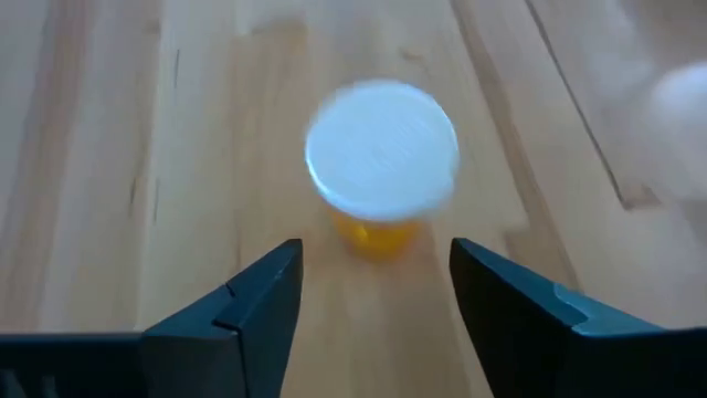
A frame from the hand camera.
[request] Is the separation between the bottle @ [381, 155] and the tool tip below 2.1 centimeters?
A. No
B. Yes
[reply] A.
